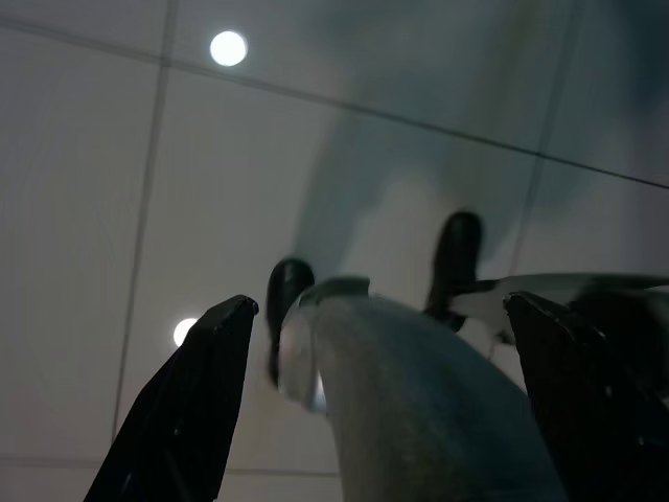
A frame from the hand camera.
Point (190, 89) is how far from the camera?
54.1 centimeters from the camera.
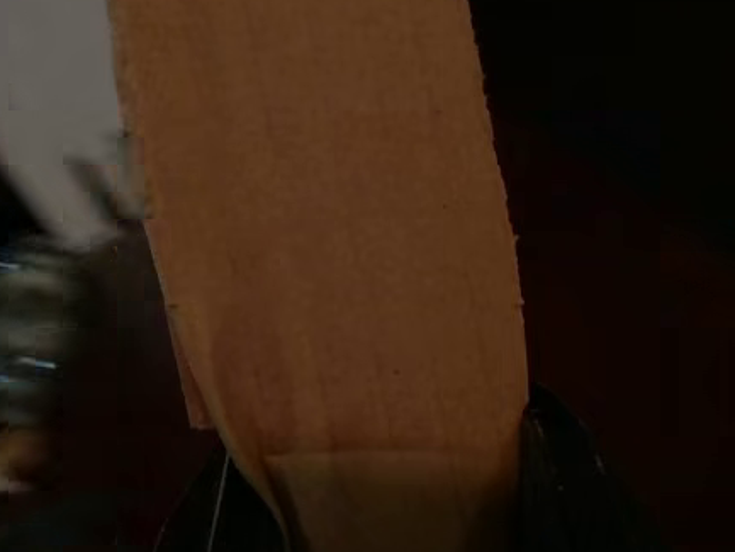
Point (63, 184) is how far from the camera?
81.4 centimeters from the camera.
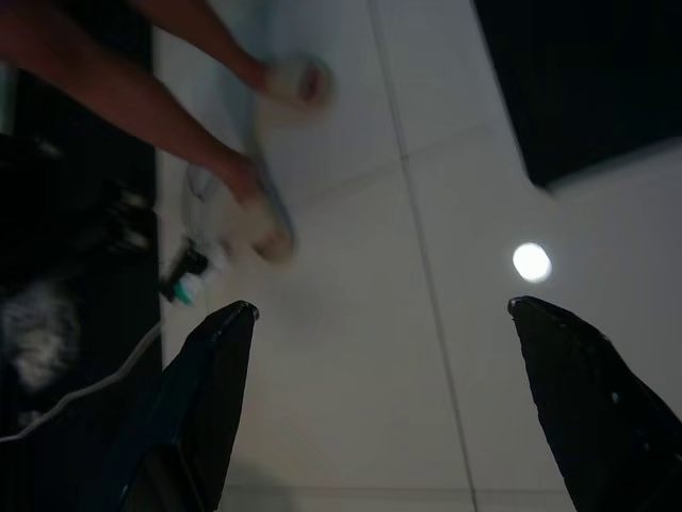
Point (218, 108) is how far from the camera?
102.6 centimeters from the camera.
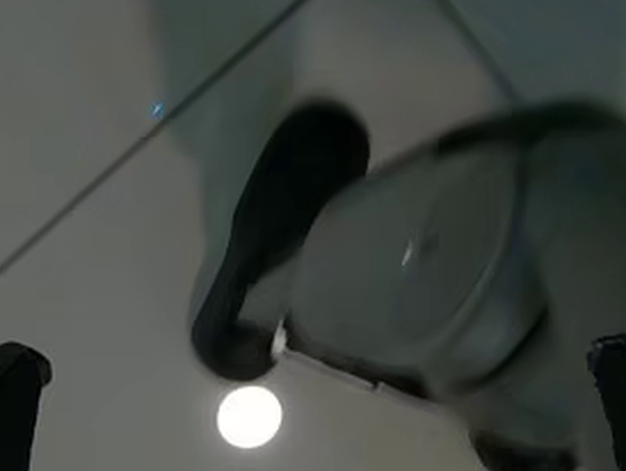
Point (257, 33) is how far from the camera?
57.8 centimeters from the camera.
